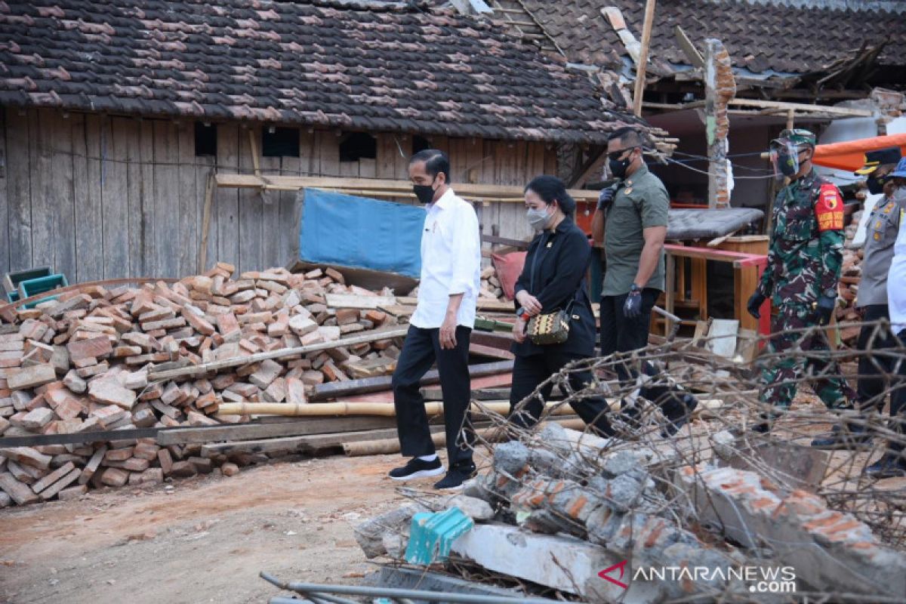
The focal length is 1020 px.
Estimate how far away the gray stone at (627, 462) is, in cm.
388.7
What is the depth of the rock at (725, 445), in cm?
418.9
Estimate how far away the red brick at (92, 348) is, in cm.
835.2
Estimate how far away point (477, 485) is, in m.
4.410
